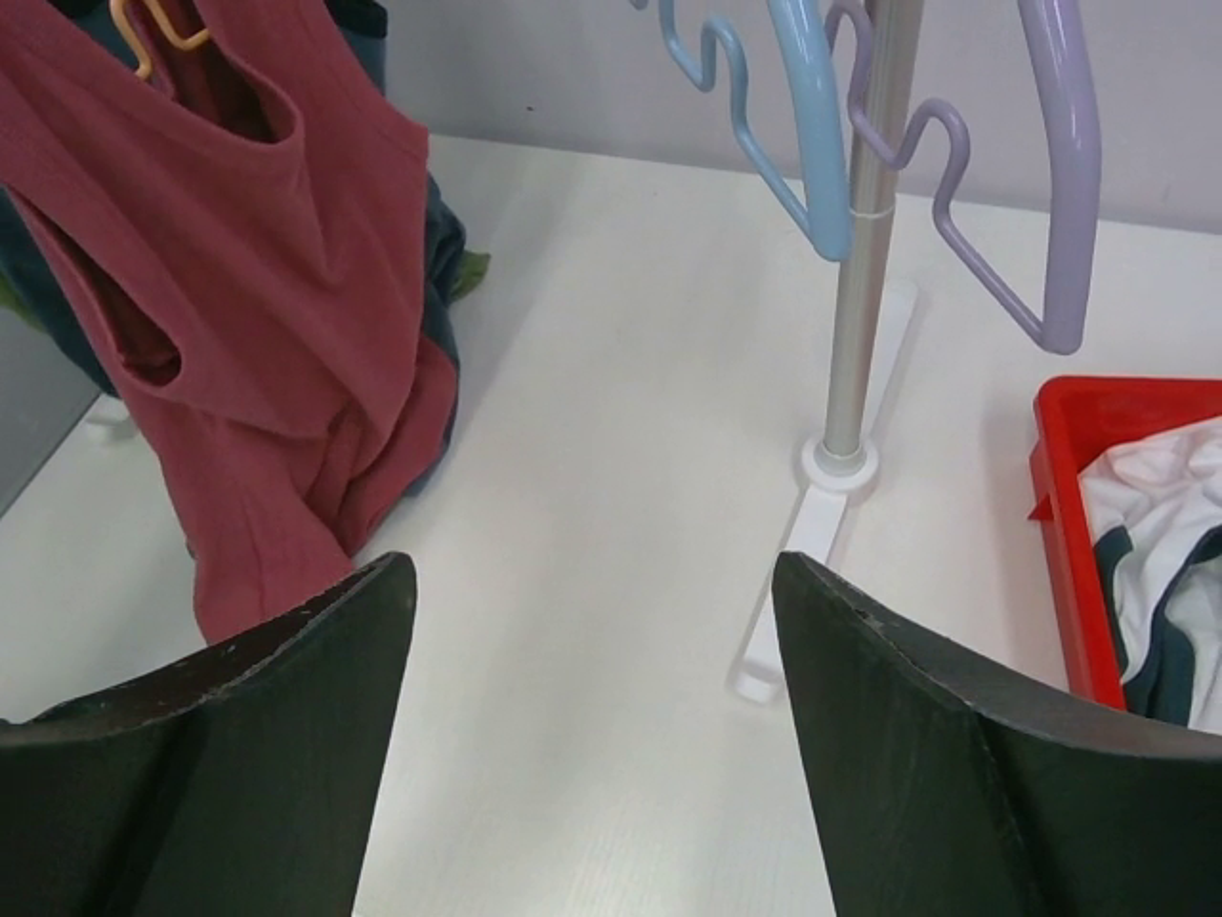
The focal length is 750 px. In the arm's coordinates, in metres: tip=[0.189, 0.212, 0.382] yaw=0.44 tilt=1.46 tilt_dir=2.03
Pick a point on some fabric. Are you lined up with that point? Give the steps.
Fabric: pixel (231, 230)
Where the gripper would land if lowered straight down: (682, 832)
Gap right in the picture ≈ -0.216 m
Gap up in the picture ≈ 0.261 m
Picture right, in the arm's axes = (cos(yaw), sin(yaw)) = (cos(0.44), sin(0.44)) = (0.905, 0.426)
Picture up, in the arm's axes = (-sin(yaw), cos(yaw)) = (-0.426, 0.905)
Move = gap right × picture right + gap up × picture up = -0.216 × (0.905, 0.426) + 0.261 × (-0.426, 0.905) = (-0.307, 0.144) m
Target = tip + move = (0.189, 0.212) + (-0.307, 0.144) = (-0.118, 0.356) m
Length of the move = √((-0.307)² + 0.144²) = 0.339 m
Lined up (within 0.02 m)? 0.339 ≥ 0.02, so no
